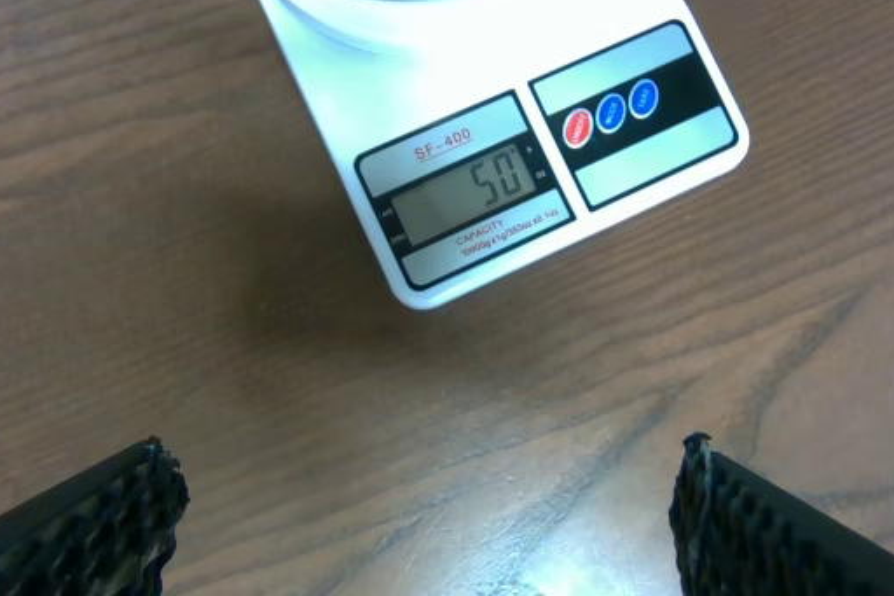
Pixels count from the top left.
the display at pixel 488,184 grasp width (millimetres) = 20
the scale at pixel 519,98 depth (from camera) (millimetres) = 216
length of the display at pixel 488,184 (millimetres) = 51
